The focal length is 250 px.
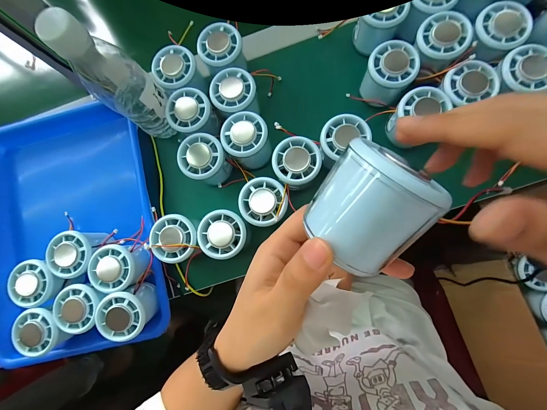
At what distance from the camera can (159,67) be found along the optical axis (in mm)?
313

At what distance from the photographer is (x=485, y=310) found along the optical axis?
417mm

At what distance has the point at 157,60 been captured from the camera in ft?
1.033

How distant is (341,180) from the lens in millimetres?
136

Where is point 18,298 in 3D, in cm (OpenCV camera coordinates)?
(-31.1, 11.4, 29.9)

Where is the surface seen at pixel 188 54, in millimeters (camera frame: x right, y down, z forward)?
(-108, -192, 312)

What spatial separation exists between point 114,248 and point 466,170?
35.4cm

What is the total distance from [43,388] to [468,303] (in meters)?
1.248

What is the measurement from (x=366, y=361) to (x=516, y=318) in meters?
0.309

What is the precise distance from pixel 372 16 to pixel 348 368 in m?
0.412

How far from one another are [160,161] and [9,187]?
0.786 ft

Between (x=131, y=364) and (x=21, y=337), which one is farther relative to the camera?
(x=131, y=364)

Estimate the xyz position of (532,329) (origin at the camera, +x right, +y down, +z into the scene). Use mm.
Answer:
(397, 191, 376)

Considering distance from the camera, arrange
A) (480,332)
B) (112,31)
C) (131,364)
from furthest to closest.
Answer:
(131,364)
(112,31)
(480,332)

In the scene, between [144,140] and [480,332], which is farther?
[480,332]

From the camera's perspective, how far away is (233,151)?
0.294m

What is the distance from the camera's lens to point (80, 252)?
29.8cm

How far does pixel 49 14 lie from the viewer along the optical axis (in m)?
0.203

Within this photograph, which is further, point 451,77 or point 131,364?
point 131,364

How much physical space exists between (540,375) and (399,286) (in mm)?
218

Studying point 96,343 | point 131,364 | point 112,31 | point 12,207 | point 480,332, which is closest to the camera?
point 96,343

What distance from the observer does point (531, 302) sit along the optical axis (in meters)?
0.375

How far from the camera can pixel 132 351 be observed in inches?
41.58
